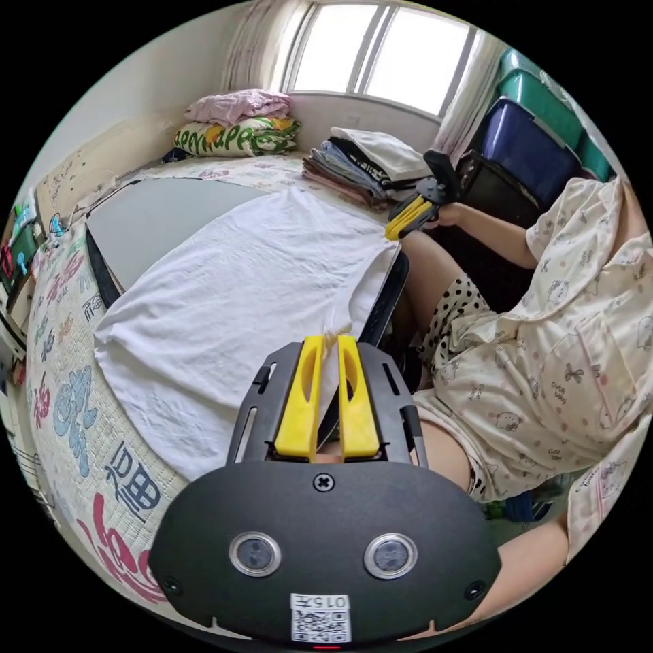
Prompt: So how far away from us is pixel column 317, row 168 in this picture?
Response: 73.6 cm

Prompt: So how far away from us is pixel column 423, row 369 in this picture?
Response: 58.7 cm

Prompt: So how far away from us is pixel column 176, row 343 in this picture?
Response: 24.2 cm

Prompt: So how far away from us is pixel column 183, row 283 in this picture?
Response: 29.9 cm

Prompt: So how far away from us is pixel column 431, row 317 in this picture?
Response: 56.0 cm

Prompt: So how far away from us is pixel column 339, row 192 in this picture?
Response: 72.2 cm

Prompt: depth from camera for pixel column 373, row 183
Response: 62.7 cm

